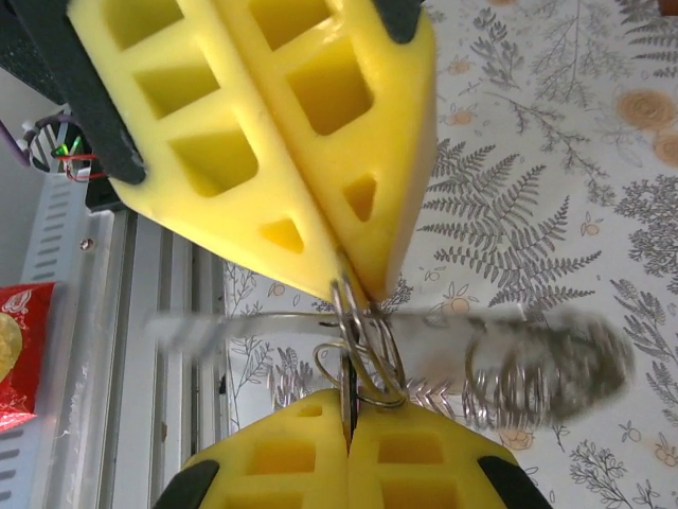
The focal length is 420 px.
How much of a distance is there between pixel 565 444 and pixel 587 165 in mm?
183

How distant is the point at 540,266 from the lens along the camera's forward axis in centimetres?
25.3

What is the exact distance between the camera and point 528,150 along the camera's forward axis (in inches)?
11.64

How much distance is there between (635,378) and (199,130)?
0.250 m

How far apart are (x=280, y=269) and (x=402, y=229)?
19 millimetres

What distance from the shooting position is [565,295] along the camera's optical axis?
242 mm

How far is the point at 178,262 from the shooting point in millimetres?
294

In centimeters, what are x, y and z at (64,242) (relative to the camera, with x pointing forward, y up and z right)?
(31.5, 0.9, -21.4)

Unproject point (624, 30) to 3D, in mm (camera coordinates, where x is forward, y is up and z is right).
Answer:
(340, 186, 235)

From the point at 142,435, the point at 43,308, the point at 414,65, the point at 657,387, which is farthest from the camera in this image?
the point at 43,308

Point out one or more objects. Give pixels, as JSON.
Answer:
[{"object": "keyring", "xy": [362, 355]}]

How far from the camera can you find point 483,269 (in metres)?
0.257

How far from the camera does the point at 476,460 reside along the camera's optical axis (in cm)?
6.2

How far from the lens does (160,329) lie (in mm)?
271

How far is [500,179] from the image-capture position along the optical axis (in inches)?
11.31

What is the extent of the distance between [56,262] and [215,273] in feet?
0.421

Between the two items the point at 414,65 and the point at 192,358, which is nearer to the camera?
the point at 414,65
